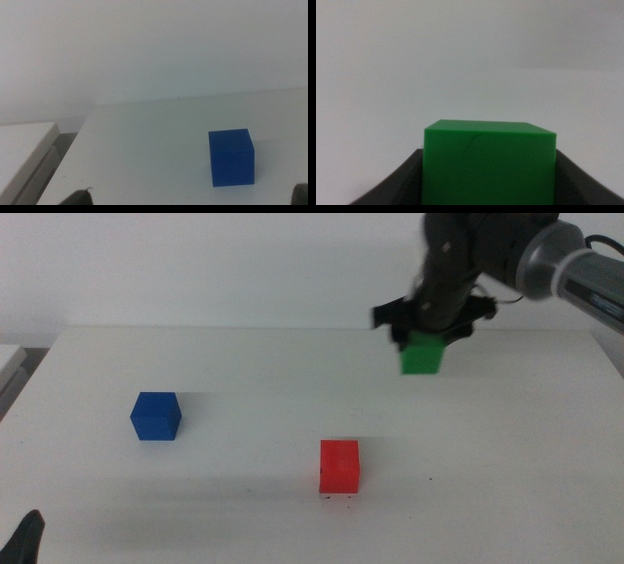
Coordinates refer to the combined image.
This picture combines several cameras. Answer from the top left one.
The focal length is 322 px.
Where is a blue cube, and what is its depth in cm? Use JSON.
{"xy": [231, 156], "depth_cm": 37.4}
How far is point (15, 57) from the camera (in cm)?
60.3
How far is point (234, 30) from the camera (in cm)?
57.1
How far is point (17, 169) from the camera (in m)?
0.48
